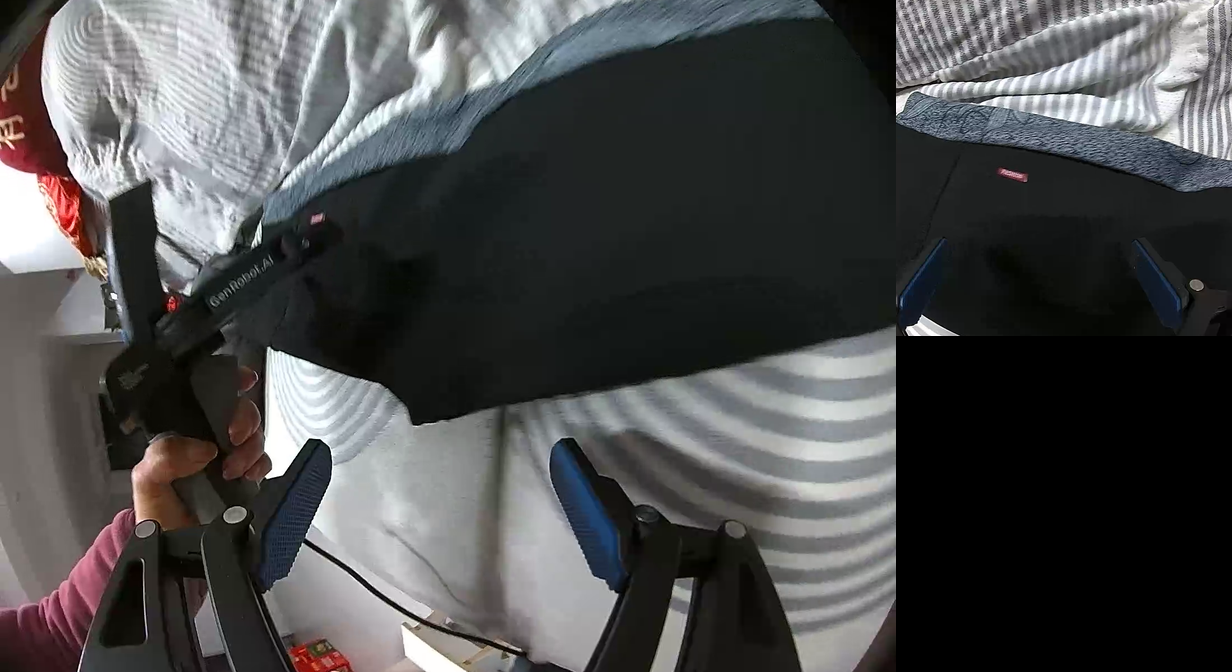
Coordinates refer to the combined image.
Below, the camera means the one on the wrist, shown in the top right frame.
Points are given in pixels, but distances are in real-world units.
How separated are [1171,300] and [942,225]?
6.28 inches

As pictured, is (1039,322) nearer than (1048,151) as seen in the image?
Yes

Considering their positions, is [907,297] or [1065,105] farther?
[1065,105]

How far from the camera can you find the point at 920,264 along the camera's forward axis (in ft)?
0.24

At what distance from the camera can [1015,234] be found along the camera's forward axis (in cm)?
14.9

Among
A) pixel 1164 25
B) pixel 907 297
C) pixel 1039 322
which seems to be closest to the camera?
pixel 907 297

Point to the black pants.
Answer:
(1071, 223)

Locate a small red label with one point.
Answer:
(1012,174)

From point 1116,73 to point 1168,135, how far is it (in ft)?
0.30

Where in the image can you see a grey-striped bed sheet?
[1036,42]

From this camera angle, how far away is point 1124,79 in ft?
0.70

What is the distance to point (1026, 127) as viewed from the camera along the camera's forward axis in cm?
19.0

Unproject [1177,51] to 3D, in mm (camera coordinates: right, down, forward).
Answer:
(134, -133, 195)

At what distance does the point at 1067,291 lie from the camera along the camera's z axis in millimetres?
138

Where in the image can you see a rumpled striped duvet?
(1001, 7)

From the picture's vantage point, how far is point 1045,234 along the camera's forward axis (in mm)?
150

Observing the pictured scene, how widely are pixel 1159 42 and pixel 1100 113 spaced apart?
0.11 m

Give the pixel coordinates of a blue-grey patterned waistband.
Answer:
(1071, 144)

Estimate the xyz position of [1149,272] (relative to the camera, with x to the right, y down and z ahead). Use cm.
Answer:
(4.3, 4.9, 8.9)

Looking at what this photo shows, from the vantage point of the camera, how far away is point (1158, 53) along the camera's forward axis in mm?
201

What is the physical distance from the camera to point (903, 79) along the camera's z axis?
0.698 feet

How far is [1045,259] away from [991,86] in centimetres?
17.9
